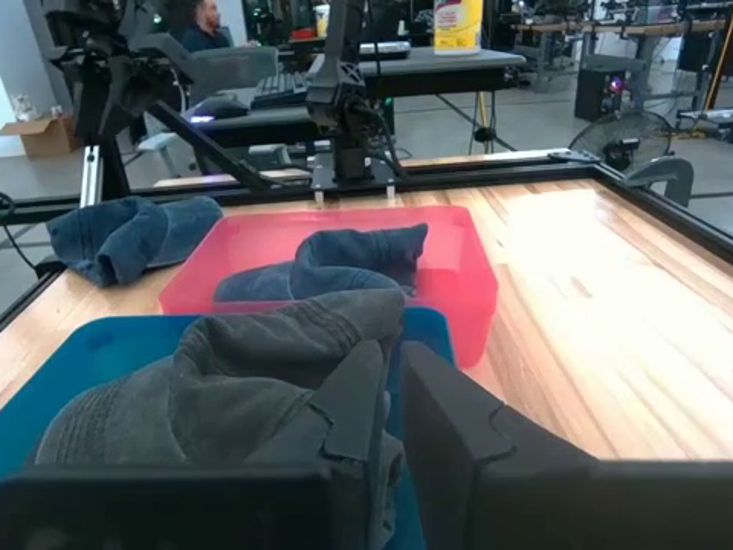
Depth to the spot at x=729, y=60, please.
358.1 centimeters

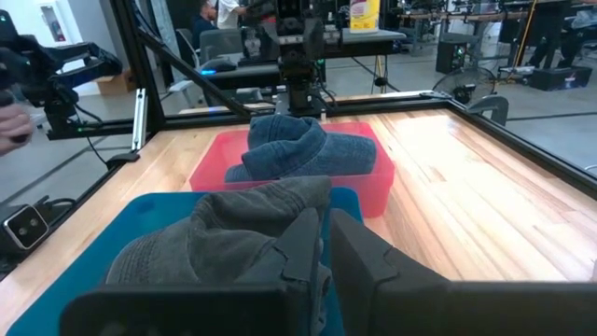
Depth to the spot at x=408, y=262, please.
6.7 centimeters

